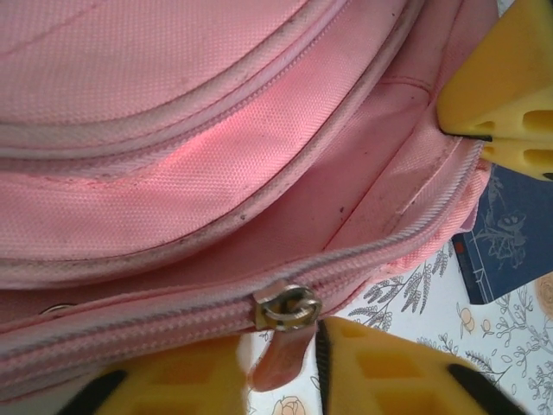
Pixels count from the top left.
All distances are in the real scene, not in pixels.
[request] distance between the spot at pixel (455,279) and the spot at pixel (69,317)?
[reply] 19.6 centimetres
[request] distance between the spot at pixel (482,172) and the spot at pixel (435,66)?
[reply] 4.3 centimetres
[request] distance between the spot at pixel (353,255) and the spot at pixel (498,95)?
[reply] 5.7 centimetres
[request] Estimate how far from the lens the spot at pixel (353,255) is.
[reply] 8.3 centimetres
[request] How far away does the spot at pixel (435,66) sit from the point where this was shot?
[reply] 12.2 centimetres
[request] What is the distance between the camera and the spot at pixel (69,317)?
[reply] 6.6 centimetres
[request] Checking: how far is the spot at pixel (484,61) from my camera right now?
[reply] 9.4 centimetres
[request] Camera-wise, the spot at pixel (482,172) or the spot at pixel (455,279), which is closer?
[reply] The spot at pixel (482,172)
